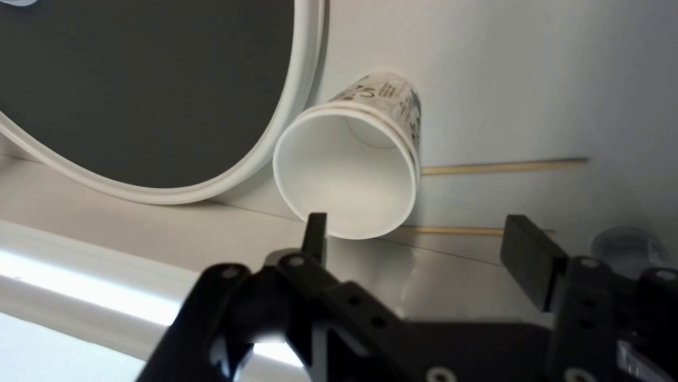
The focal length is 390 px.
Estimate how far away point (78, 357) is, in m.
0.415
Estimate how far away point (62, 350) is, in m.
0.417
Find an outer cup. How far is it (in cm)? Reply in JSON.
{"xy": [345, 154], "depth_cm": 27.3}
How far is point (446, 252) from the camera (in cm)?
39.3
